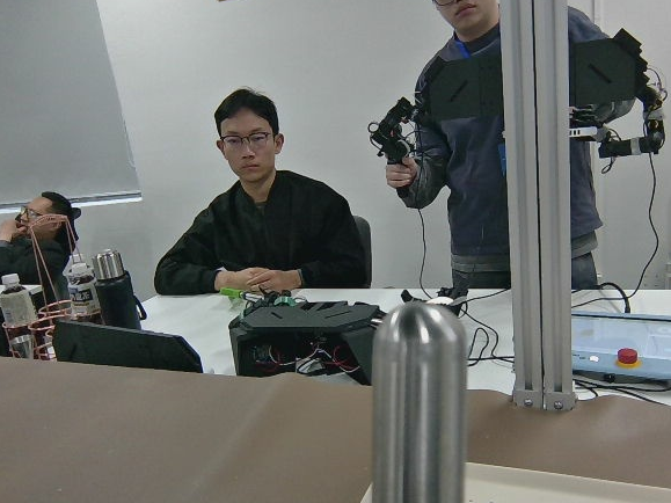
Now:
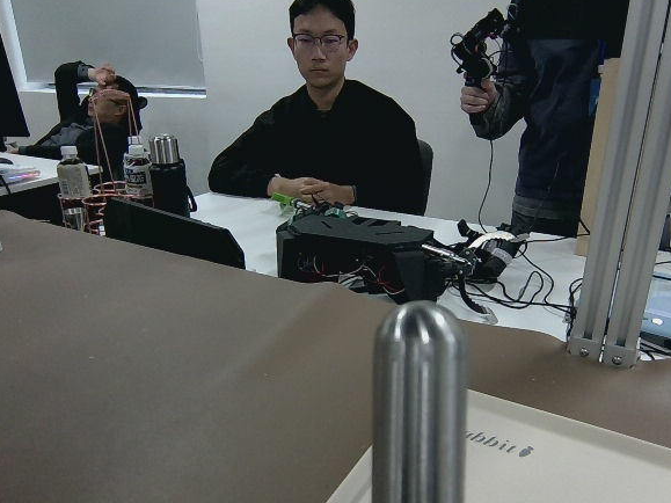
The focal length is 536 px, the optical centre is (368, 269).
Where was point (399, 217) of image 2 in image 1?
[345, 295]
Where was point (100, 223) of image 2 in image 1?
[48, 346]
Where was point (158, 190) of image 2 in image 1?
[105, 304]
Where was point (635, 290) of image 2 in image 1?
[560, 336]
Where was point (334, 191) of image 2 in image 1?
[281, 278]
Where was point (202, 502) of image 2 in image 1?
out of view
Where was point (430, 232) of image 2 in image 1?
[376, 307]
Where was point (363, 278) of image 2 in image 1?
[319, 361]
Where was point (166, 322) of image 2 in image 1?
[131, 440]
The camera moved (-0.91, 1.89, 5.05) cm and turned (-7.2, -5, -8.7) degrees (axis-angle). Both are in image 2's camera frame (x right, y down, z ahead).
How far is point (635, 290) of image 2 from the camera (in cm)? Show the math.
Match in image 1: (560, 336)
Lens distortion: small
With the camera's turn undone = (560, 336) rotated by (7.2, 5, 8.7) degrees = (604, 302)
Shift in x = 604 − 635 = -31 px
Pixels from centre = 604 − 368 = 236 px
Depth = (focal length × move right − pixels from centre × move ahead) / shift = (536 × (-0.91) − 236 × 5.05) / (-31) = (-487.76 − 1191.8) / (-31) = -1679.56 / (-31) = 54.2 cm
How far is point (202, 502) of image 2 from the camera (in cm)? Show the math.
Match in image 1: out of view, so can't triangulate
Depth by eye ≈ 40.1 cm
